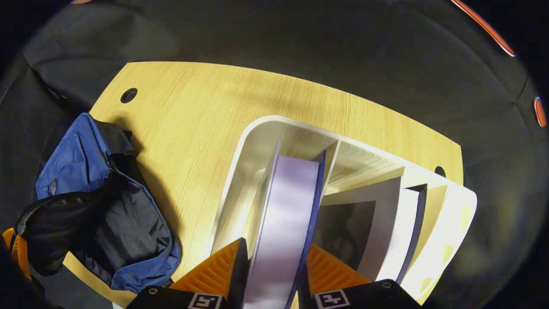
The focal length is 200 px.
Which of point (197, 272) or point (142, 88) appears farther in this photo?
point (142, 88)

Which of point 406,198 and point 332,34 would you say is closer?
point 406,198

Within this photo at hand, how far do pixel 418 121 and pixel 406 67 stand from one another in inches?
9.28

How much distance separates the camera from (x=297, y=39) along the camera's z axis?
0.28 m

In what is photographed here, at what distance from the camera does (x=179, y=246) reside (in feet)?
0.96

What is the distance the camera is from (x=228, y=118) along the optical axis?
0.39 meters

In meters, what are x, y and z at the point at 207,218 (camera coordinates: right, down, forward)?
(-0.128, 0.138, 0.326)

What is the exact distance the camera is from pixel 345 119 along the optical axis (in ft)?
1.30

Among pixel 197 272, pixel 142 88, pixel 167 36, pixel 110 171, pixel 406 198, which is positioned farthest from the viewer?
pixel 142 88

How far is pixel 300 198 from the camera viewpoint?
11.3 centimetres

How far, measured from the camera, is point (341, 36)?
0.793ft

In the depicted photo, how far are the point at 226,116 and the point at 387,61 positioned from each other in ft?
1.15

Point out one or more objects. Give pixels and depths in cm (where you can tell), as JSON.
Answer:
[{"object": "schoolbag", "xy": [76, 161]}, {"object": "thick book", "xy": [286, 204], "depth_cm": 11.1}]

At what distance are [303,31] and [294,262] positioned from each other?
35.2cm

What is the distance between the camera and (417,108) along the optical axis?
1.150ft

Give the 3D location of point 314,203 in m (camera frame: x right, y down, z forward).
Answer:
(0.025, 0.033, 0.111)

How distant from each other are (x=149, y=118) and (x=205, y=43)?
0.795 feet

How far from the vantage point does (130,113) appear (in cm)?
38.5
